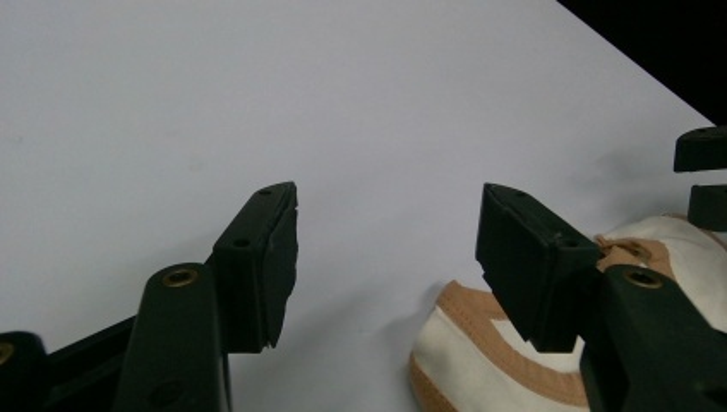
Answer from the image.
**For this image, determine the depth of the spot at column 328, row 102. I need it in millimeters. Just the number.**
206

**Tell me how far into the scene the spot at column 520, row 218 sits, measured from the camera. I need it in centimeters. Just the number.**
8.5

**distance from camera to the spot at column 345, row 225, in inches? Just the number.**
6.5

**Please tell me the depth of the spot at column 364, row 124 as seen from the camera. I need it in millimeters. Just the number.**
204

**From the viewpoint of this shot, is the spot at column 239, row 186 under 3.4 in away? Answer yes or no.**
no

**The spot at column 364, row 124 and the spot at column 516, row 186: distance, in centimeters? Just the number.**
9.3

